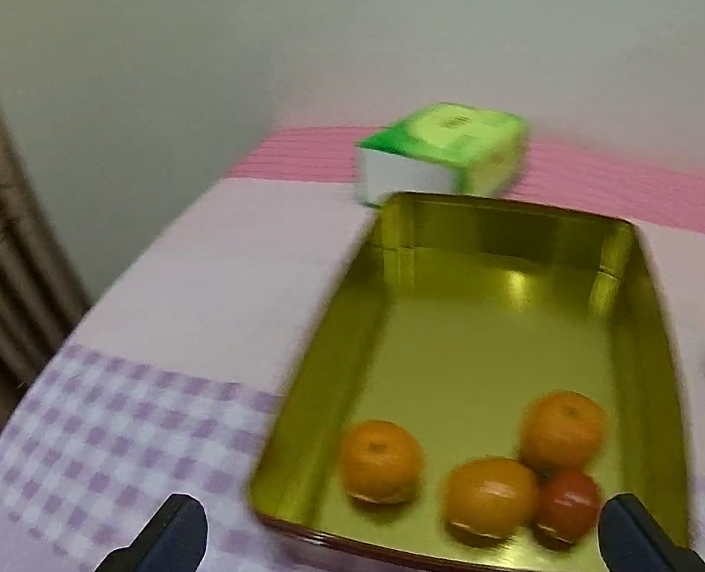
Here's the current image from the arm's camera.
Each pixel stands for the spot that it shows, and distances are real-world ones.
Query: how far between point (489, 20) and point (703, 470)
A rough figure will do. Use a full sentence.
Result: In the real scene, point (489, 20) and point (703, 470) are separated by 46 centimeters, point to point.
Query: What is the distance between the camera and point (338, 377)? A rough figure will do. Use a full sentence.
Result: Relative to the camera, point (338, 377) sits at a depth of 25 centimeters.
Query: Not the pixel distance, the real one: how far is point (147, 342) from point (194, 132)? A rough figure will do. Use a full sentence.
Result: A straight line from point (147, 342) to point (194, 132) would be 45 centimeters long.
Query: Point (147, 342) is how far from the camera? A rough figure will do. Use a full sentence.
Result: The range from the camera to point (147, 342) is 31 centimeters.
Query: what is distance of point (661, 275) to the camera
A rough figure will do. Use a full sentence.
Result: Point (661, 275) is at a depth of 30 centimeters.
